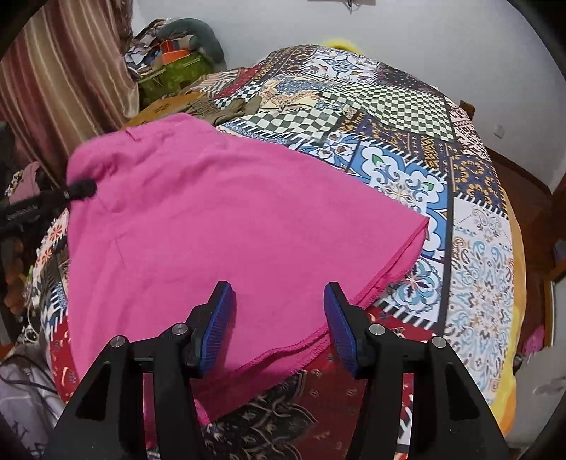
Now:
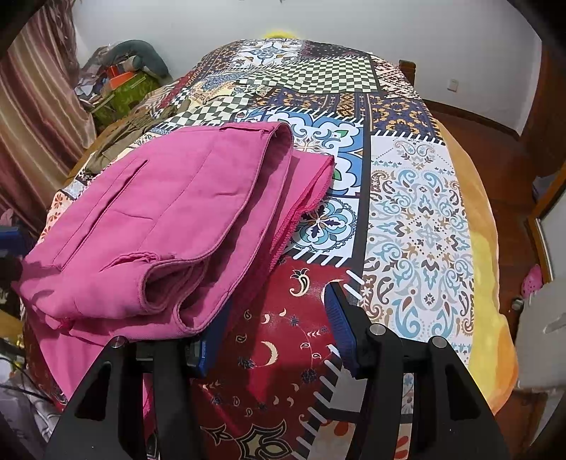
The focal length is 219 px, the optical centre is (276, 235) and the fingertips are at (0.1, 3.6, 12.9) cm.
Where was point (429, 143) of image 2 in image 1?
[498, 216]
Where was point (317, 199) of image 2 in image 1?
[413, 258]
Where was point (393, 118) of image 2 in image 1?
[472, 181]
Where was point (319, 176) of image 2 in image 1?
[416, 236]
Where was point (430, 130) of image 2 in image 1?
[499, 201]
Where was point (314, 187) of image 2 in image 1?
[411, 246]
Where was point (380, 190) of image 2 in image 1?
[459, 259]
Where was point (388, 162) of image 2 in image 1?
[466, 230]
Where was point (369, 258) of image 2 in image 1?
[448, 324]
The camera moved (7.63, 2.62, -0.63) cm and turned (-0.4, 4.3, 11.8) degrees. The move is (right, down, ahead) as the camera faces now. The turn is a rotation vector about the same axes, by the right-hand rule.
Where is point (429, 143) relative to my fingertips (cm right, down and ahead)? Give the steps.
Match in image 1: (498, 216)
Lens distortion: too large to triangulate
Depth by eye ≈ 19.0 cm
Right of the camera ≈ 17.6 cm
Down from the camera ≈ -10.5 cm
Offset = (right, down, depth) - fingertips = (17.6, -10.5, 19.0) - (0.1, 3.6, 12.9) = (17.5, -14.1, 6.1) cm
Between the fingers? no
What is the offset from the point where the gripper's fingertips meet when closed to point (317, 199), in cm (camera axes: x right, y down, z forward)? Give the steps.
Match in image 1: (413, 258)
Lens distortion: too large to triangulate
Depth by eye ≈ 16.7 cm
Right of the camera = (x - centre x) × depth / focal length = (317 - 276) × 16.7 / 219 = 3.1 cm
Down from the camera = (y - centre y) × depth / focal length = (199 - 235) × 16.7 / 219 = -2.7 cm
Offset = (right, down, depth) - fingertips = (3.1, -2.7, 16.7) - (0.1, 3.6, 12.9) = (3.0, -6.3, 3.8) cm
Between the fingers? no
